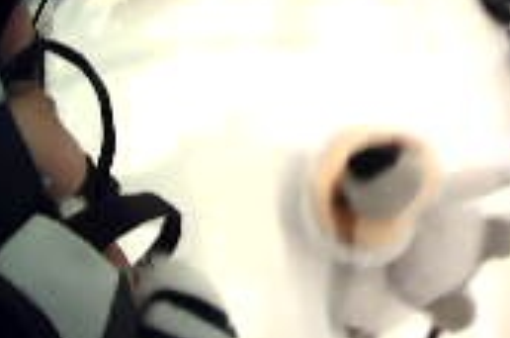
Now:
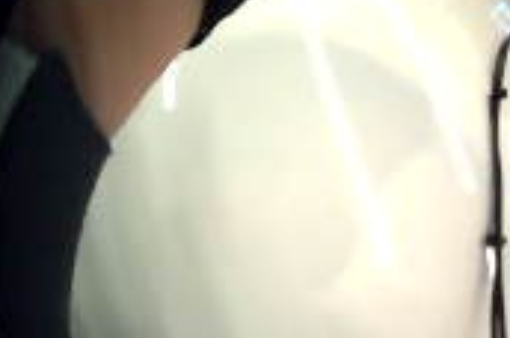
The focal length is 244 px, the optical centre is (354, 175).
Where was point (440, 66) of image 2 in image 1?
out of view
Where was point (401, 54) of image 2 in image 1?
out of view
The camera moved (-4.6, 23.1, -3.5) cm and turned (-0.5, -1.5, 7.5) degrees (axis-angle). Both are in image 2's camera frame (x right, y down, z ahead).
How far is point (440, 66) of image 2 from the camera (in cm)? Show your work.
In image 1: out of view, so can't triangulate
Estimated depth ≈ 18.8 cm
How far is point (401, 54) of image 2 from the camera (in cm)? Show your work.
In image 1: out of view, so can't triangulate
Estimated depth ≈ 17.8 cm
